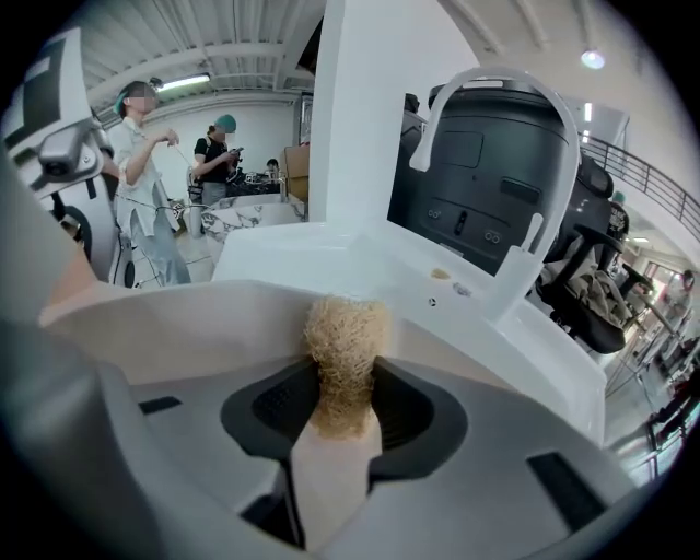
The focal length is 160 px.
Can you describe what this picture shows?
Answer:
A gripper holds a tan, fibrous scrubber beside a white sink with an arched tap, with people, equipment and a black chair in the room behind.
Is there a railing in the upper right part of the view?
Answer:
Yes, there is
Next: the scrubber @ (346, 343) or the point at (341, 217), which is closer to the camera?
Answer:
the scrubber @ (346, 343)
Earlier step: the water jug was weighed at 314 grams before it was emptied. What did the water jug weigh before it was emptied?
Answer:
The water jug weighed 314 grams before it was emptied.
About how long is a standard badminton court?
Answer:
About 13.4 metres
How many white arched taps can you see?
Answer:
One
